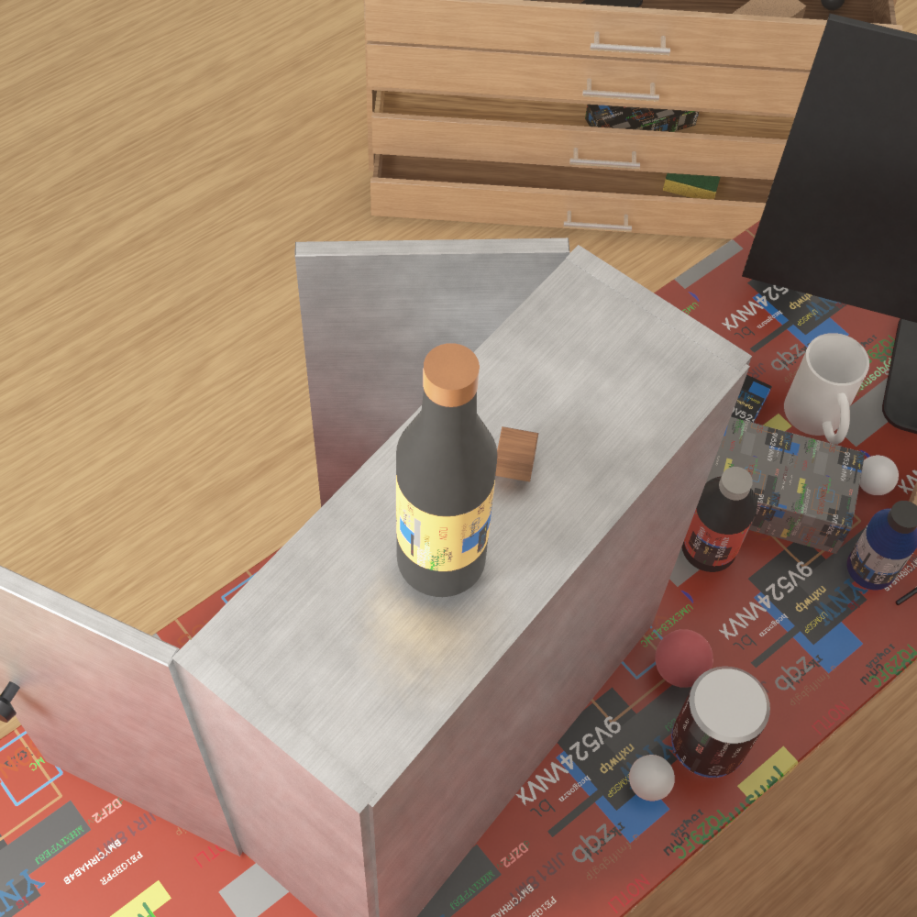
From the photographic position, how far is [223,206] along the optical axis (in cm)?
270.3

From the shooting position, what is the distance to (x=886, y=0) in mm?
2302

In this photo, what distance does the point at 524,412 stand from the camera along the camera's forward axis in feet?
3.370

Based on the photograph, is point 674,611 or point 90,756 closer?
point 90,756

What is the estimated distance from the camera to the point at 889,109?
1323mm

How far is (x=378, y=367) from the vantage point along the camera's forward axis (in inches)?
48.33

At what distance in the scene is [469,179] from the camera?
2.740 metres

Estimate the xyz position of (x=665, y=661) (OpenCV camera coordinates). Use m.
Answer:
(0.201, 0.198, 1.398)

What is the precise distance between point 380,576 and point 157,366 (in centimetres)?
165.0

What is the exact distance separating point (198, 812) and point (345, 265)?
19.63 inches

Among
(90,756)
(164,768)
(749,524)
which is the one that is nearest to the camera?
(164,768)

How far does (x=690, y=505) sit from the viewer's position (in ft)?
3.981

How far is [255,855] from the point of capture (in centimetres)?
129.8

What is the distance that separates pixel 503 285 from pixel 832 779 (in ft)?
4.381

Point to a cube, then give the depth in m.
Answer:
(516, 454), 0.979 m

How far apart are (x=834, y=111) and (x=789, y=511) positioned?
0.399m

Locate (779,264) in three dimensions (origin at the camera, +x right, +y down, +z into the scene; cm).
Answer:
(34.6, -20.9, 154.6)

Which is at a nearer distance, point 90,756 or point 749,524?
point 90,756

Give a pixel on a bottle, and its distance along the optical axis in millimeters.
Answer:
(884, 546), 1421 millimeters
